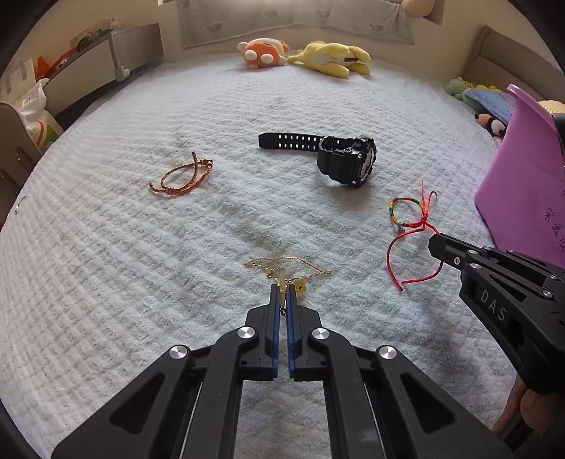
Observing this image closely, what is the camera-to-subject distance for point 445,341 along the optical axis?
0.121 m

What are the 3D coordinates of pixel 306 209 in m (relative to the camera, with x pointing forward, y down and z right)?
(0.188, -0.023, 0.020)

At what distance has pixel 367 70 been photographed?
1.688 ft

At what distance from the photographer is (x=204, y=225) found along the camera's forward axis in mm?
178

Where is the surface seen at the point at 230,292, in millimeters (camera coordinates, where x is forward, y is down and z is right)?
(146, 39, -37)

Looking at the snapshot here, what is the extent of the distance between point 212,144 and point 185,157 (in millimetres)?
38

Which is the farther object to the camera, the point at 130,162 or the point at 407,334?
the point at 130,162

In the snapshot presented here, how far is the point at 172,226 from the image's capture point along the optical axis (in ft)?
0.580

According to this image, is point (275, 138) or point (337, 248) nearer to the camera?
point (337, 248)

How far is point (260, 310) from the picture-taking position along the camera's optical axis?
3.93 inches

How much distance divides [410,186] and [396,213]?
0.184 ft

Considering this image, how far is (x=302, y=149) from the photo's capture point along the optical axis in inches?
9.51

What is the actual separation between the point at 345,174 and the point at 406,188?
8.5cm

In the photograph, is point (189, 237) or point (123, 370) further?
point (189, 237)

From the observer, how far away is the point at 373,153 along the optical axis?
0.203 metres

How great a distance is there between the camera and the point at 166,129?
0.911 feet

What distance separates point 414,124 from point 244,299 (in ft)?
1.396
